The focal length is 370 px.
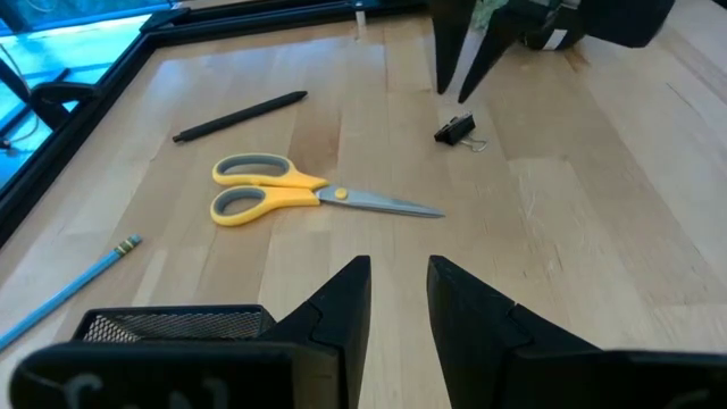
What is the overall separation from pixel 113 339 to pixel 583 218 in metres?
0.31

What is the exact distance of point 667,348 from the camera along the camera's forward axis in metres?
0.19

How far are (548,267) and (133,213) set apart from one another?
1.090 feet

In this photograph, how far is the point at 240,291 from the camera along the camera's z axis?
0.832 feet

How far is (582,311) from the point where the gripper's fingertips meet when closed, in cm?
16.0

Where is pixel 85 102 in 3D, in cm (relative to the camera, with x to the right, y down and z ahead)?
(-32.7, -12.4, 42.3)

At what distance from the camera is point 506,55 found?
0.40 meters

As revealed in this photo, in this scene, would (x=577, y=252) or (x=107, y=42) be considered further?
(x=107, y=42)

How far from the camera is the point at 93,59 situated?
2567mm

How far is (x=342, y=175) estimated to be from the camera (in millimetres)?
313

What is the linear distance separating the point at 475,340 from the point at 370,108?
32.5 cm

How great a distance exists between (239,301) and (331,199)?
0.10 m

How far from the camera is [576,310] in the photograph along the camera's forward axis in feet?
0.70

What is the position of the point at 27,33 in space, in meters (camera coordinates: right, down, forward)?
(-2.781, -1.440, 2.994)

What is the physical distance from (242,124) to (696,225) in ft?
1.27

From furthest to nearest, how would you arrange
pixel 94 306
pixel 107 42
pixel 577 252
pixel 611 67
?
1. pixel 107 42
2. pixel 611 67
3. pixel 94 306
4. pixel 577 252

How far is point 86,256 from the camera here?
293 millimetres

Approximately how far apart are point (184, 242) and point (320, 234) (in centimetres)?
11.1

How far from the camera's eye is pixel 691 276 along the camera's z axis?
0.22 m

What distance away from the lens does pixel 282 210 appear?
296 millimetres

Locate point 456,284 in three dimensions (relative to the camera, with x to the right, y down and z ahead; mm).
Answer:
(20, 17, 84)

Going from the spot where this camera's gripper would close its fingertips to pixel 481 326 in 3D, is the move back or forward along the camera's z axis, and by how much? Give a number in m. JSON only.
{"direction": "back", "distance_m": 0.041}

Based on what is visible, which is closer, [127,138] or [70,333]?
[70,333]

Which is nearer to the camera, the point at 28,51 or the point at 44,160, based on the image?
the point at 44,160

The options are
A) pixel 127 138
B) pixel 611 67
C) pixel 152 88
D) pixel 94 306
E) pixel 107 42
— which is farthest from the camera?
pixel 107 42

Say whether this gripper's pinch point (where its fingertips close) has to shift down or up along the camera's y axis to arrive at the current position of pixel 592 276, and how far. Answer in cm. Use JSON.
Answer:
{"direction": "down", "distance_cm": 2.3}

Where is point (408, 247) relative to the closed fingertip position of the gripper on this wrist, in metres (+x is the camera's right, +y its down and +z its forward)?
(0.019, 0.008, 0.148)
